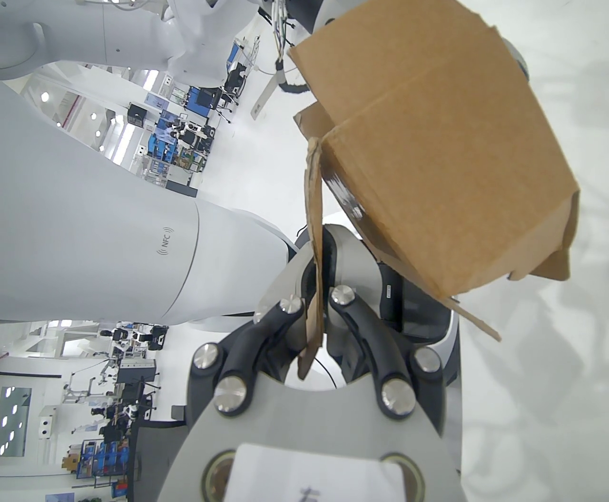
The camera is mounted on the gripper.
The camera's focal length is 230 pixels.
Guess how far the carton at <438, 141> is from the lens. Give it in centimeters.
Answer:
Approx. 8.4 cm
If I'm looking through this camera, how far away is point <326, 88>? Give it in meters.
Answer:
Approx. 0.086 m
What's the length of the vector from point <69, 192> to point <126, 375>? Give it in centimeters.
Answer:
Approx. 543.8 cm
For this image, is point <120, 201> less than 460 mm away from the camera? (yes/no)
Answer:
Yes
